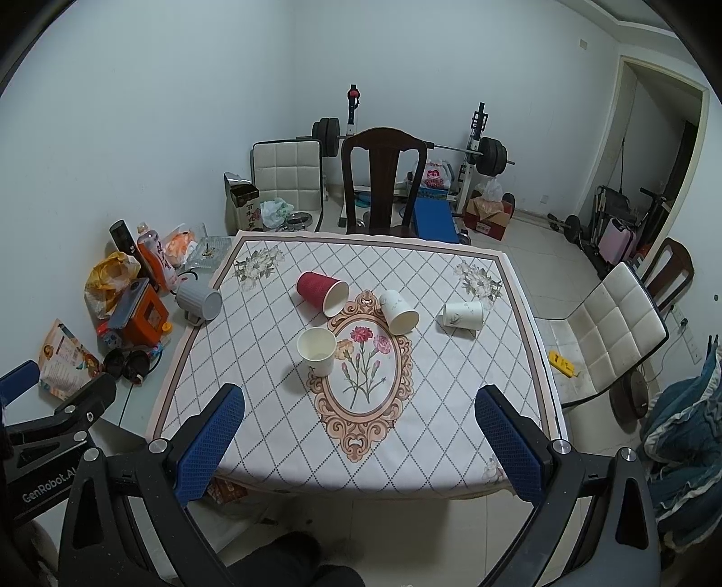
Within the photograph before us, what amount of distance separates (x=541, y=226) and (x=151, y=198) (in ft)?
10.73

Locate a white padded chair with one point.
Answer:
[604,329]

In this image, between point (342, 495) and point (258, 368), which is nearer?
point (342, 495)

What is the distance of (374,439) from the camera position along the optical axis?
1.581 feet

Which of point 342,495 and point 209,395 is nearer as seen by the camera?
point 342,495

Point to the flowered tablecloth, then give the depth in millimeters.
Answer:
(270,406), 515 millimeters

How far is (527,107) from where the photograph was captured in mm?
1649

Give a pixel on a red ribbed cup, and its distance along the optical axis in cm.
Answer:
(321, 291), 62.0 cm

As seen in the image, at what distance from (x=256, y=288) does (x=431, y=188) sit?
6.000 ft

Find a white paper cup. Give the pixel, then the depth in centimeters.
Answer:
[317,351], 53.2 centimeters

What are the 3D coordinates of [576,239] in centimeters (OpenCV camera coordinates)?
(240.6, -74.9, 230.9)

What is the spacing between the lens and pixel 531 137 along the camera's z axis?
187.3 centimetres

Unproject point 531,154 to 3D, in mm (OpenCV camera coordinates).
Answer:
(1672, -1472, 2010)

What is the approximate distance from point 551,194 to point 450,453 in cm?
303.9

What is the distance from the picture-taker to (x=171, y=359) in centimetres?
56.7

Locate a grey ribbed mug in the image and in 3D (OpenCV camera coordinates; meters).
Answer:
(199, 300), at (-0.380, -0.014, 0.589)

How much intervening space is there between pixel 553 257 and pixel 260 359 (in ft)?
8.67

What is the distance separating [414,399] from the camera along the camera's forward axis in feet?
1.76

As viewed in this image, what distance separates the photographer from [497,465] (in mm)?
436

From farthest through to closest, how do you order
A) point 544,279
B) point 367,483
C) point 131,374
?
1. point 544,279
2. point 131,374
3. point 367,483

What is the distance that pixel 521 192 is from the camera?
2.35 metres

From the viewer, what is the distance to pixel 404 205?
233.9 centimetres
